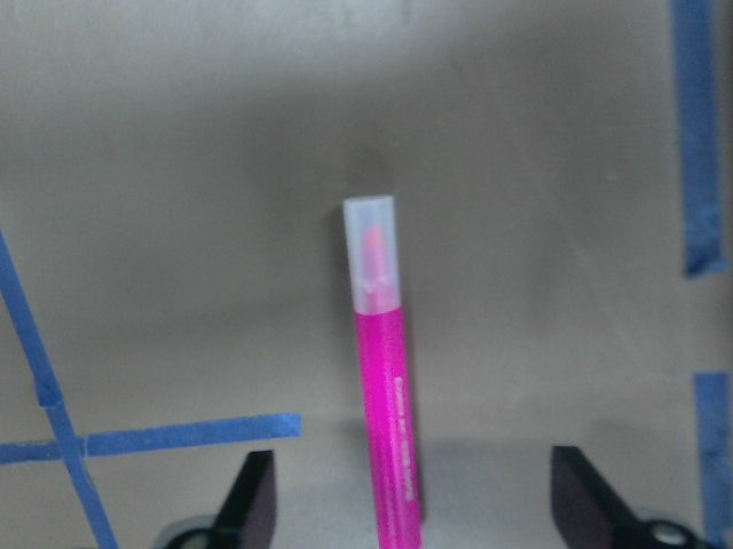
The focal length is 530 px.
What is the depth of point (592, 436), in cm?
17.9
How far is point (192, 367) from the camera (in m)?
0.200
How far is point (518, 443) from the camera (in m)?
0.184
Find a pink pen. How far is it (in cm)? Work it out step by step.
Pixel: (370, 214)
Opposite edges: (361, 375), (405, 371)
Span in the image = √((405 − 361)² + (375 − 371)²) = 44 px
Actual span ≈ 1.5 cm
Depth = focal length × actual span ÷ span in the image = 530 × 1.5 ÷ 44 = 18.1 cm
